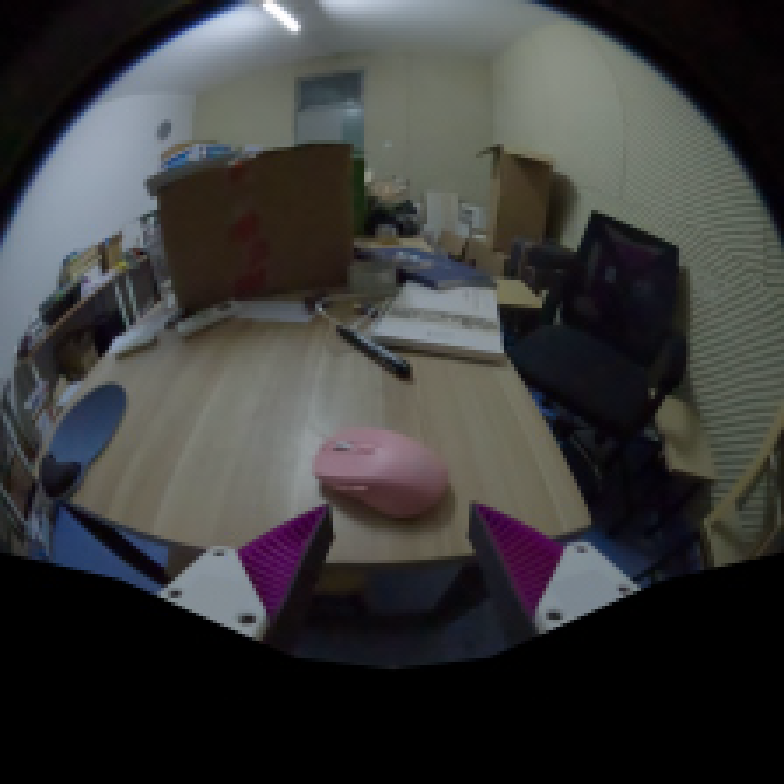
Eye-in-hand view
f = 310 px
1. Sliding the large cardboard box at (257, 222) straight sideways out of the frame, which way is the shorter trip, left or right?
left
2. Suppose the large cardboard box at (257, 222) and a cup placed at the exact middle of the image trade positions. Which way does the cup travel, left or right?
left
